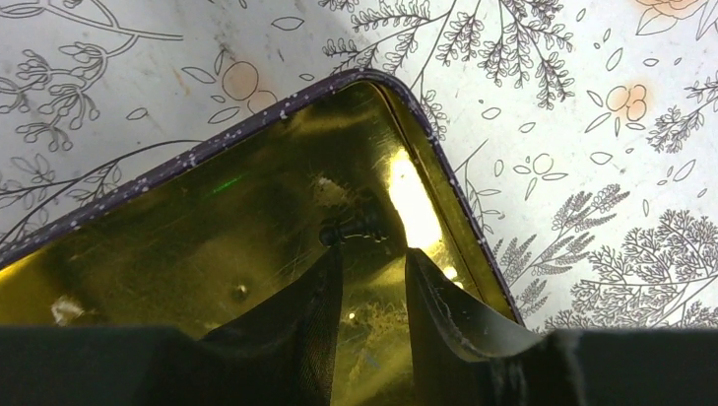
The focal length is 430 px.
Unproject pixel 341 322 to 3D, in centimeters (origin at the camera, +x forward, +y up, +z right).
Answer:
(16.7, -4.7, -0.7)

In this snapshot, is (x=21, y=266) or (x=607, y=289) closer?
(x=21, y=266)

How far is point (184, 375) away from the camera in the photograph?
37 millimetres

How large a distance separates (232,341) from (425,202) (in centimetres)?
10.1

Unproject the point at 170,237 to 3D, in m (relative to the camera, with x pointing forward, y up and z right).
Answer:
(0.151, -0.012, -0.065)

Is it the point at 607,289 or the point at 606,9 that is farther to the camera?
the point at 607,289

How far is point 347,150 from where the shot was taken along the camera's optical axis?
14.9 centimetres

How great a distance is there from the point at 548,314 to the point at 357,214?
9.5cm

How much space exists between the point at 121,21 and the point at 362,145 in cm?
8.4

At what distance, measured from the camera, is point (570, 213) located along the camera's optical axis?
0.17 m

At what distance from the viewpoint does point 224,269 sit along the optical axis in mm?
156

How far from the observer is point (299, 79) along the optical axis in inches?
5.64

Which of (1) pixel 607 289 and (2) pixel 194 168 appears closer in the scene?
(2) pixel 194 168

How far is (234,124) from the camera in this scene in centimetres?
14.5

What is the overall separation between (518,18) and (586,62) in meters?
0.03

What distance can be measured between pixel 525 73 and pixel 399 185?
6.0 cm

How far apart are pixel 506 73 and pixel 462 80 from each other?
0.02 meters

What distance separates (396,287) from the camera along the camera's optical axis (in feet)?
0.54

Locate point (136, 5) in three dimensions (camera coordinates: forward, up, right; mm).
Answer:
(133, 61, -68)

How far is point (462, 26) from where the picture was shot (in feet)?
0.47

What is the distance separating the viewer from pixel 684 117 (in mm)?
160
